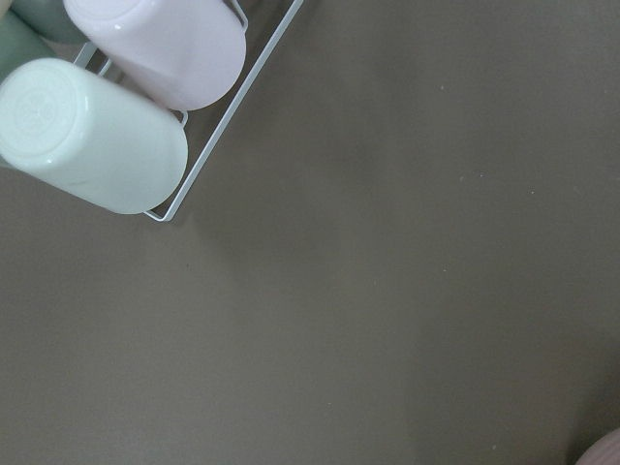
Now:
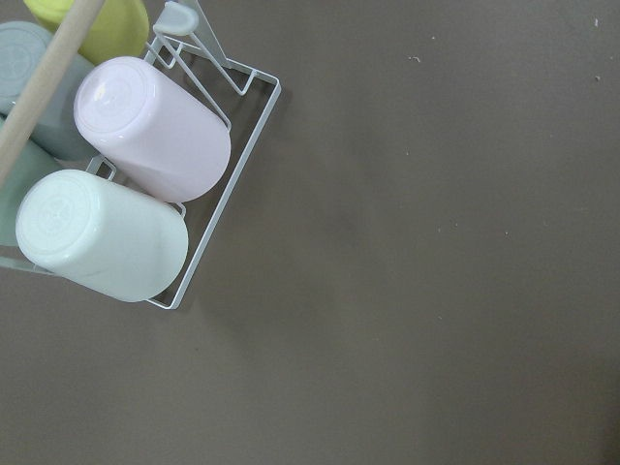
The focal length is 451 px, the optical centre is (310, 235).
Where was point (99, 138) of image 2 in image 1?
[91, 25]
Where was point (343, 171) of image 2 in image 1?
[367, 97]
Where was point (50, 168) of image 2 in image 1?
[36, 48]
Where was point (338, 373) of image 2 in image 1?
[329, 310]
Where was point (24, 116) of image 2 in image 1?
out of view
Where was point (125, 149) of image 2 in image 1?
[121, 42]
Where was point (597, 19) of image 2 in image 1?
out of view
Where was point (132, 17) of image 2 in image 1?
out of view
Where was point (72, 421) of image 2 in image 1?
[55, 319]
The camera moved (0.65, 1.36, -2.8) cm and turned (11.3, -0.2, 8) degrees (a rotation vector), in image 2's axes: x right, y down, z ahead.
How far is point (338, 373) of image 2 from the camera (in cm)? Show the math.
Match in image 1: (329, 310)
Lens distortion: small
Corrected for the turn = (329, 310) rotated by (-11.3, 0.2, -8) degrees = (349, 402)
Parallax in y = 402 − 373 = 29 px
Pixels from centre = 402 − 235 = 167 px
Depth = (focal length × move down − pixels from centre × move ahead) / parallax = (451 × 1.36 − 167 × (-2.8)) / 29 = (613.36 − (-467.6)) / 29 = 1080.96 / 29 = 37.3 cm
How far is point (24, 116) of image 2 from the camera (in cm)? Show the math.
Match in image 1: out of view, so can't triangulate
Depth ≈ 24.7 cm
